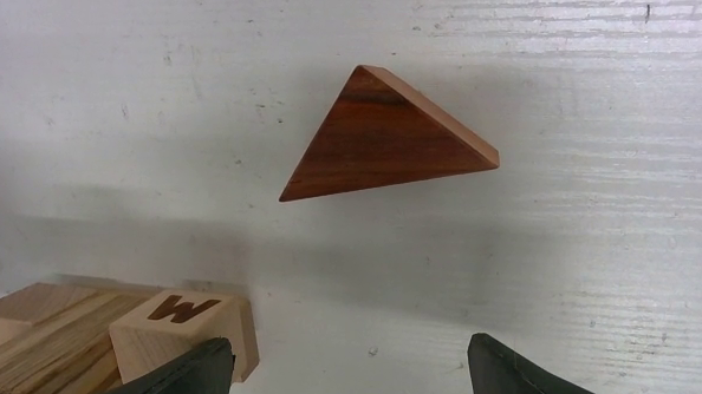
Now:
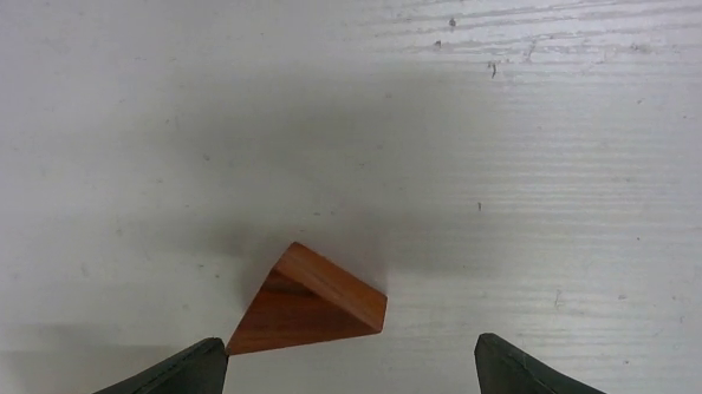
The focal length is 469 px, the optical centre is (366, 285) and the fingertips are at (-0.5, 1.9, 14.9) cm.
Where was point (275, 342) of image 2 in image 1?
[354, 180]
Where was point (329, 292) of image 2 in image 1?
[429, 111]
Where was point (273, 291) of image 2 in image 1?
[356, 100]
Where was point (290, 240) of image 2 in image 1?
[376, 63]
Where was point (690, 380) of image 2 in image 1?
out of view
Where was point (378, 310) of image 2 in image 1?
[489, 156]
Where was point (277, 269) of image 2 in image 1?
[362, 69]
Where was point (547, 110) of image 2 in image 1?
out of view
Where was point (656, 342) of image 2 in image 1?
out of view
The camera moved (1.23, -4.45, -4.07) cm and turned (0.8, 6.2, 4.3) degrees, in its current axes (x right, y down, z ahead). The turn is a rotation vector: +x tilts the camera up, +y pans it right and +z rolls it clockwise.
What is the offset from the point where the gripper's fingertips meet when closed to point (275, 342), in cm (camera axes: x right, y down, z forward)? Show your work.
Match in image 1: (354, 180)
Lens distortion: small
Corrected for the turn = (354, 180) rotated by (-0.8, -6.2, -4.3) degrees = (295, 189)
Parallax in y = 189 − 342 = -153 px
Pixels from centre = 189 − 285 = -96 px
Depth = (focal length × move down − pixels from centre × move ahead) / parallax = (469 × (-4.45) − (-96) × (-4.07)) / (-153) = (-2087.05 − 390.72) / (-153) = -2477.77 / (-153) = 16.2 cm
Right of the camera = (x − centre x) × depth / focal length = (275 − 366) × 16.2 / 469 = -3.1 cm
Down from the camera = (y − centre y) × depth / focal length = (342 − 285) × 16.2 / 469 = 2.0 cm
Offset = (right, down, depth) − fingertips = (-3.1, 2.0, 16.2) − (-0.5, 1.9, 14.9) = (-2.6, 0.1, 1.3) cm
Would closing now pinch that exact spot? maybe
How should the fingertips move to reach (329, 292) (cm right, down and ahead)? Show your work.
Match in image 1: (429, 111)
Lens distortion: small
Corrected for the turn = (429, 111) rotated by (-0.8, -6.2, -4.3) degrees = (365, 117)
Parallax in y = 117 − 292 = -175 px
Pixels from centre = 117 − 285 = -168 px
Depth = (focal length × move down − pixels from centre × move ahead) / parallax = (469 × (-4.45) − (-168) × (-4.07)) / (-175) = (-2087.05 − 683.76) / (-175) = -2770.81 / (-175) = 15.8 cm
Right of the camera = (x − centre x) × depth / focal length = (329 − 366) × 15.8 / 469 = -1.2 cm
Down from the camera = (y − centre y) × depth / focal length = (292 − 285) × 15.8 / 469 = 0.2 cm
Offset = (right, down, depth) − fingertips = (-1.2, 0.2, 15.8) − (-0.5, 1.9, 14.9) = (-0.7, -1.7, 0.9) cm
Would closing now pinch that exact spot? no
